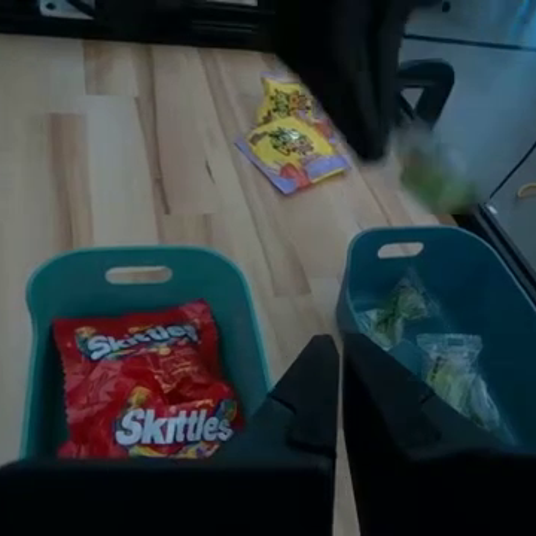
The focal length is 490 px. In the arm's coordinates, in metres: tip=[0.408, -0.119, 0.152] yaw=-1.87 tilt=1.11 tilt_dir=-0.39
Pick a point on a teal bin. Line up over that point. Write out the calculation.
Teal bin: at (72, 291)
Where the gripper would land: below the image
Error right in the image ≈ -0.097 m
Error up in the image ≈ 0.098 m
Image right, in the arm's axes = (cos(yaw), sin(yaw)) = (cos(-1.87), sin(-1.87)) = (-0.295, -0.956)
Image up, in the arm's axes = (-sin(yaw), cos(yaw)) = (0.956, -0.295)
Move = error right · image right + error up · image up = -0.097 · (-0.295, -0.956) + 0.098 · (0.956, -0.295) = (0.122, 0.064) m
Target = tip + move = (0.408, -0.119) + (0.122, 0.064) = (0.530, -0.055) m
Distance to move = √(0.122² + 0.064²) = 0.138 m
Lined up already (within 0.02 m)? 0.138 ≥ 0.02, so no
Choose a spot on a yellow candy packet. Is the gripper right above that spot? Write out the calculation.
Yellow candy packet: at (286, 148)
Where the gripper would land: below the image
Error right in the image ≈ 0.020 m
Error up in the image ≈ 0.304 m
Image right, in the arm's axes = (cos(yaw), sin(yaw)) = (cos(-1.87), sin(-1.87)) = (-0.295, -0.956)
Image up, in the arm's axes = (-sin(yaw), cos(yaw)) = (0.956, -0.295)
Move = error right · image right + error up · image up = 0.020 · (-0.295, -0.956) + 0.304 · (0.956, -0.295) = (0.285, -0.109) m
Target = tip + move = (0.408, -0.119) + (0.285, -0.109) = (0.693, -0.228) m
Distance to move = √(0.285² + (-0.109)²) = 0.305 m
Lined up (within 0.02 m)? 0.305 ≥ 0.02, so no
